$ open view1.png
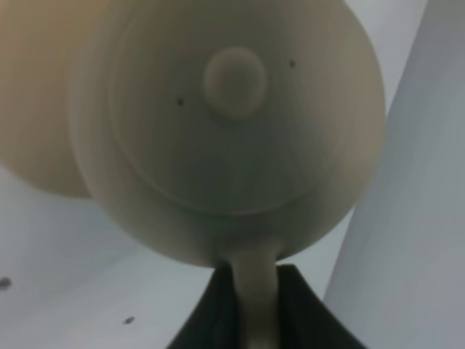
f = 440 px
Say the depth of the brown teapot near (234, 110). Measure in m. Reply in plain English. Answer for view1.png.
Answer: Roughly 0.143 m from the viewpoint.
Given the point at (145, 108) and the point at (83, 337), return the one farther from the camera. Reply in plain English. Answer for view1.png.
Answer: The point at (83, 337) is farther.
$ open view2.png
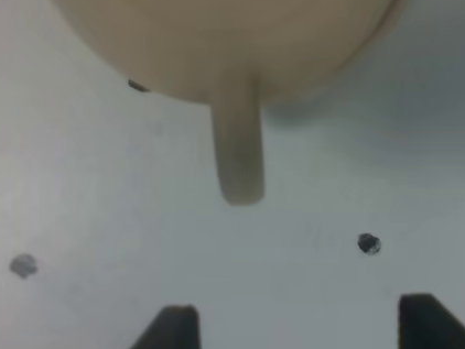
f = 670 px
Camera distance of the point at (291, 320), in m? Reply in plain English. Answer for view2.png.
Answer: Maybe 0.220 m.
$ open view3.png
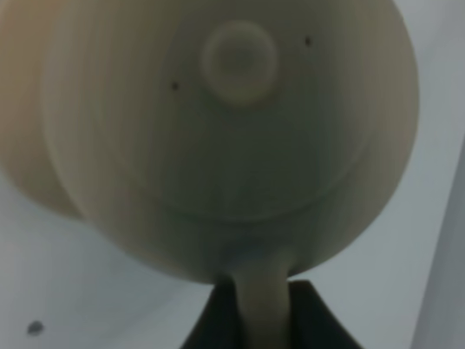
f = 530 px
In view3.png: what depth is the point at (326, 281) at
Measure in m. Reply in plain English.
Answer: Roughly 0.327 m.
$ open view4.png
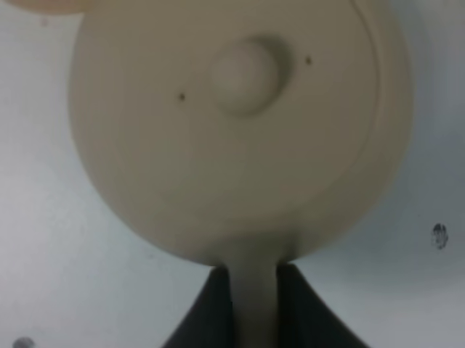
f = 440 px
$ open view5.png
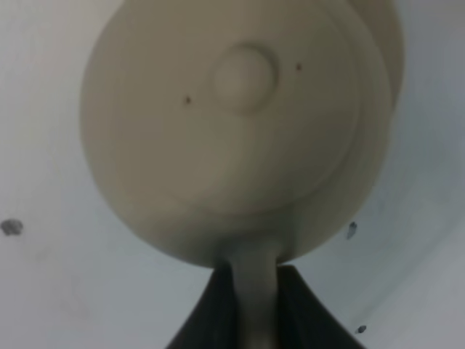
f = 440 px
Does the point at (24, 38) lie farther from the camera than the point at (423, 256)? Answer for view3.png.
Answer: No.
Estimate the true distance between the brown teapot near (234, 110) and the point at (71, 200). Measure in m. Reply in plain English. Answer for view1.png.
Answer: Straight line: 0.104 m.
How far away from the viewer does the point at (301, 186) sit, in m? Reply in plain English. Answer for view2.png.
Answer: 0.209 m from the camera.
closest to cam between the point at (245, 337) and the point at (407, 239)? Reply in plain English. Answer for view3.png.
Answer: That's the point at (245, 337).
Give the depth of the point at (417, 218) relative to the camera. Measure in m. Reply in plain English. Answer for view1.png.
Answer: Close to 0.393 m.
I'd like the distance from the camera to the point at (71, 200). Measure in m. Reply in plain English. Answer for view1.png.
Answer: 0.207 m from the camera.
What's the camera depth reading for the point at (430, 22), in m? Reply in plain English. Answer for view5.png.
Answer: 0.209 m or so.
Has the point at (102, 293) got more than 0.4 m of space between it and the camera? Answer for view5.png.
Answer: No.
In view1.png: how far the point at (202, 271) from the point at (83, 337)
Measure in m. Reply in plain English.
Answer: ~0.083 m
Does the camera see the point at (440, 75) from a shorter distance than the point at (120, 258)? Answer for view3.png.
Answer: No.
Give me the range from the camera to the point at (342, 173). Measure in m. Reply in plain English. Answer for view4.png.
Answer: Estimated at 0.148 m.
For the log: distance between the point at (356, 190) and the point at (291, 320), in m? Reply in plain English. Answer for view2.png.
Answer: 0.049 m
